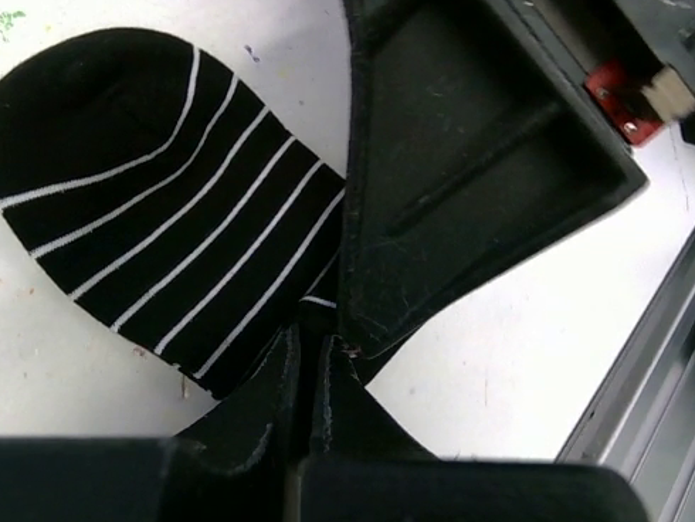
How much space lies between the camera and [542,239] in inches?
4.71

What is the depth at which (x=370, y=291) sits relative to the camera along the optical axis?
0.136 meters

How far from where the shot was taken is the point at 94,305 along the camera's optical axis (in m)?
0.135

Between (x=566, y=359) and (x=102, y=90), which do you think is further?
(x=566, y=359)

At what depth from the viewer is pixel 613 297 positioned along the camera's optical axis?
0.248 m

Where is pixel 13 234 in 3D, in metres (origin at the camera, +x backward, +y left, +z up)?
(-0.133, 0.081, 0.006)

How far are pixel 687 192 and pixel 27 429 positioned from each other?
32.7cm

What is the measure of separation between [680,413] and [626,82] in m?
0.197

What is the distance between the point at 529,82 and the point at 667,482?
20.1cm

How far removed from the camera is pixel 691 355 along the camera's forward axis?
0.867 ft

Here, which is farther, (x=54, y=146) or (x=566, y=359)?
(x=566, y=359)

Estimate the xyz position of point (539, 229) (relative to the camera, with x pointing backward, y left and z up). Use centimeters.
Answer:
(-12.0, -4.1, 0.7)

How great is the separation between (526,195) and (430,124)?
26 mm

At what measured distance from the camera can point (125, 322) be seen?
0.450 ft

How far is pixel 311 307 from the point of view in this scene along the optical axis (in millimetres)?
156

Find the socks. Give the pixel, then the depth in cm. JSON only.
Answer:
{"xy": [156, 206], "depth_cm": 14.9}

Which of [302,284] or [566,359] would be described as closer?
[302,284]

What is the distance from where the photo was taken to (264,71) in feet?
0.602
